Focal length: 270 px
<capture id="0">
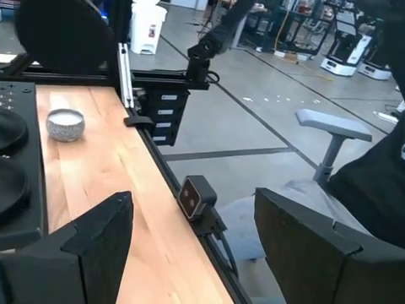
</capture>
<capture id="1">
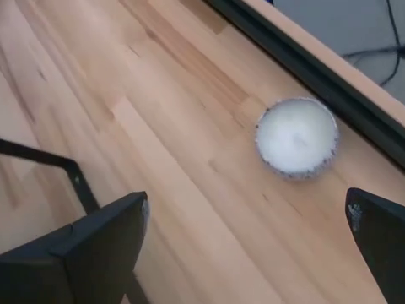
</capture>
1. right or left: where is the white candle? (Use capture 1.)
right
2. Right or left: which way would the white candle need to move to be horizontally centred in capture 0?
right
